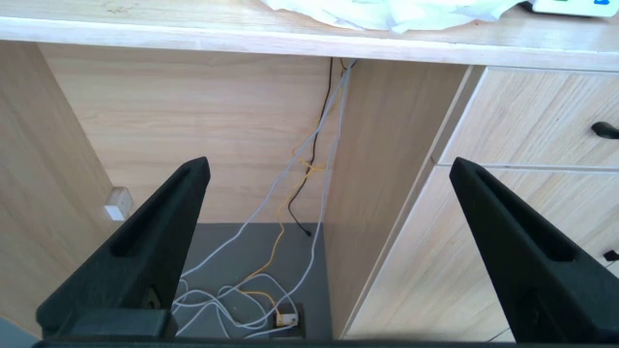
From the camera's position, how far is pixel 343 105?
2.826 ft

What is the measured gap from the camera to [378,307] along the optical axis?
2.367ft

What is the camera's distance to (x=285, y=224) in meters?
1.267

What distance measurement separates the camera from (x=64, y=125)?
841 millimetres

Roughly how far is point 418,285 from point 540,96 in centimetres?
43.2

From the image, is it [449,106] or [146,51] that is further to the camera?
[146,51]

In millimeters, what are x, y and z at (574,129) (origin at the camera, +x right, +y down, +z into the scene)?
(289, -60, 353)

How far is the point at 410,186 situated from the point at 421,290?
0.302m

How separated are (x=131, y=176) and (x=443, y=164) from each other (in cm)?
100.9

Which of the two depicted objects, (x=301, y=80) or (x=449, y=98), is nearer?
(x=449, y=98)

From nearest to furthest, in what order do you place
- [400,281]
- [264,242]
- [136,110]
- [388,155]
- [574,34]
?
[574,34] < [388,155] < [400,281] < [136,110] < [264,242]

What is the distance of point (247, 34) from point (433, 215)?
347 millimetres

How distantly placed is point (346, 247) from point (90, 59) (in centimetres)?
78.9

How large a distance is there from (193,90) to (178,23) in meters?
0.630

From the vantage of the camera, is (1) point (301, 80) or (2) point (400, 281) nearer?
(2) point (400, 281)

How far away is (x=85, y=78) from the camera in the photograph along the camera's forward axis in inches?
31.99

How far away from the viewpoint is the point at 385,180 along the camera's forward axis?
566 millimetres

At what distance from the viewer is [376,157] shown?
613 millimetres

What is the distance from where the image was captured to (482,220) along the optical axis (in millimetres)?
108

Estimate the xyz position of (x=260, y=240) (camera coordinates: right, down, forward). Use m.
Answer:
(-0.181, 0.213, 1.221)

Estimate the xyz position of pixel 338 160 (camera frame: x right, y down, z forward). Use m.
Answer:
(0.088, -0.065, 0.951)

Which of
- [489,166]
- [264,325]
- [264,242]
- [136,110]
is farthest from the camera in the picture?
[264,242]

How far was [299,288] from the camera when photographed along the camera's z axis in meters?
1.123
